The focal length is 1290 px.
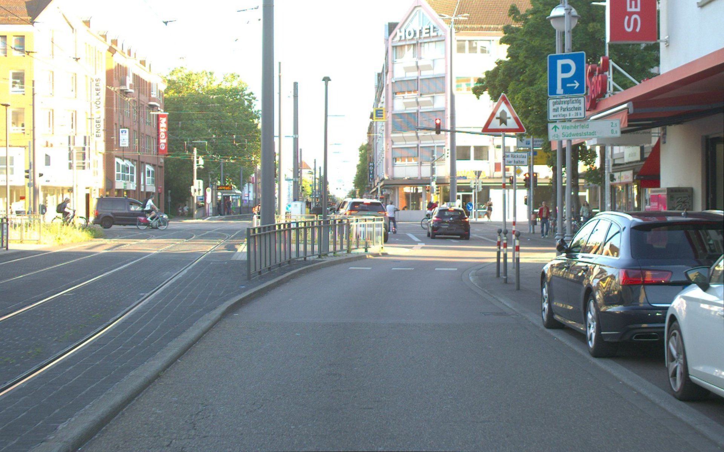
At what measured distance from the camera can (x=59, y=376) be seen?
10.9 m

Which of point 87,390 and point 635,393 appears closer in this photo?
point 87,390

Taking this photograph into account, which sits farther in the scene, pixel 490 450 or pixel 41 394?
pixel 41 394

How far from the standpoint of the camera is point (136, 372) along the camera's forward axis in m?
11.0

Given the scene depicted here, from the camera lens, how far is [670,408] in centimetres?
985

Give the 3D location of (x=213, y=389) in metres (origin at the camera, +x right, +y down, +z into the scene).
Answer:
(-1.22, 1.39, 10.75)

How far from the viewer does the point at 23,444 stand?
7.77 m

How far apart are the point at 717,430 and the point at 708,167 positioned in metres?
16.9

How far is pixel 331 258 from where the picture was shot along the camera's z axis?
104 feet

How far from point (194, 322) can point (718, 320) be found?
8020 mm

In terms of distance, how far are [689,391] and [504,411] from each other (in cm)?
141

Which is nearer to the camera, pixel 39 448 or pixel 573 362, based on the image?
pixel 39 448

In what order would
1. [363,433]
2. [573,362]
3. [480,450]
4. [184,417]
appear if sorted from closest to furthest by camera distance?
1. [480,450]
2. [363,433]
3. [184,417]
4. [573,362]

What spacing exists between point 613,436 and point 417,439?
134 centimetres

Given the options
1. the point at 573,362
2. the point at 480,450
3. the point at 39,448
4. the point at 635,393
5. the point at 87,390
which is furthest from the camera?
the point at 573,362

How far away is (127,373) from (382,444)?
11.1ft

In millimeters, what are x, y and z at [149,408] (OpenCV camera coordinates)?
(-1572, 1391, 9686)

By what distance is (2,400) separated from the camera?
980 cm

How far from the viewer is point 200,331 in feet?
48.0

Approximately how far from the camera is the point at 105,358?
476 inches

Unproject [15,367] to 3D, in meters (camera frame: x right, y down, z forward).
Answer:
(-3.05, 1.28, 11.45)

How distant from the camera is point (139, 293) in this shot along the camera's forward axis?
20.4 metres

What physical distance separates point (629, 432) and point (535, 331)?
22.8 ft
